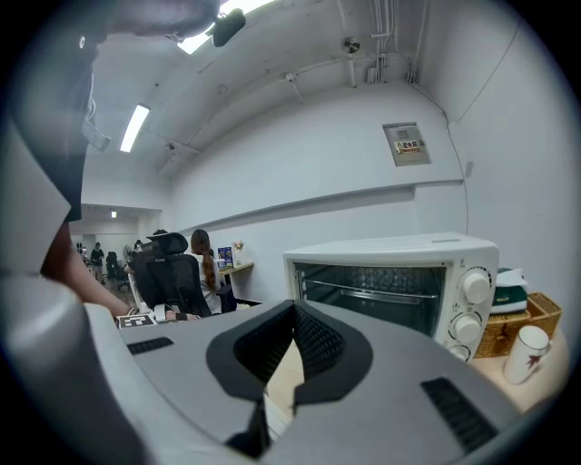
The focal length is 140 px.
Prompt: Is the surface at [236, 261] in front of the open oven near [399, 282], as seen from the camera?
Response: no

Prompt: Is the surface at [296, 199] in front of the surface at [236, 196], as seen from the camera?
Response: yes

Prompt: Is the surface at [340, 114] in front of the surface at [211, 197], as seen from the camera?
Response: yes

Prompt: What is the Euclidean distance between the open oven near [399, 282] and the surface at [236, 261] in centimetres?
Response: 186 cm

